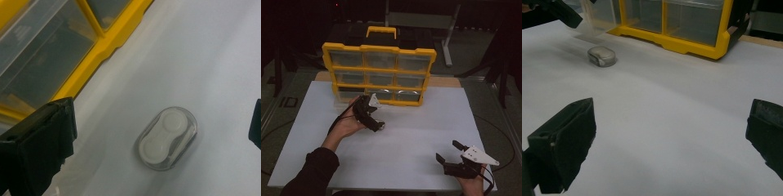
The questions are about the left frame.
Give the depth of the spot at pixel (87, 63) relative to the camera. Round it. ~21 centimetres
Give the 3D distance separating the spot at pixel (101, 73) and the spot at pixel (175, 138). Round it. ~12 centimetres
How far away from the viewer does the spot at pixel (175, 138) sit? Round it. ~16 centimetres
How far away does the spot at pixel (185, 93) sit from the point where this was shot? Round it. ~19 centimetres
